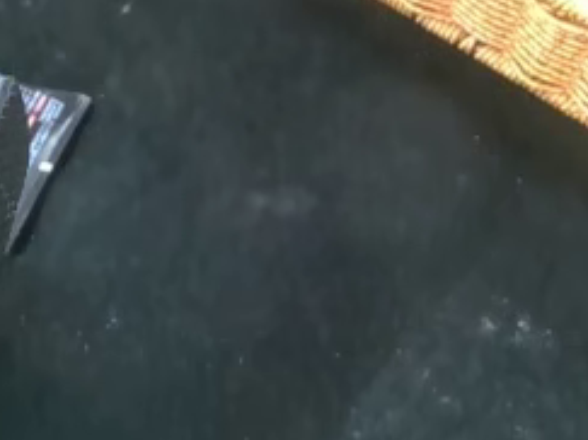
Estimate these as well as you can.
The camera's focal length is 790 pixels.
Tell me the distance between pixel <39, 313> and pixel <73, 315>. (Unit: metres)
0.014 metres
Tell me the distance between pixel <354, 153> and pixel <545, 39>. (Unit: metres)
0.085 metres
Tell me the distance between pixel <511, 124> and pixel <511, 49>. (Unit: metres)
0.030 metres
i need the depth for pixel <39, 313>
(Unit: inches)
12.3 inches
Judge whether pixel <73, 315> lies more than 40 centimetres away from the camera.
no
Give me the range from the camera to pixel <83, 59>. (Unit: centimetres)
35.2 centimetres
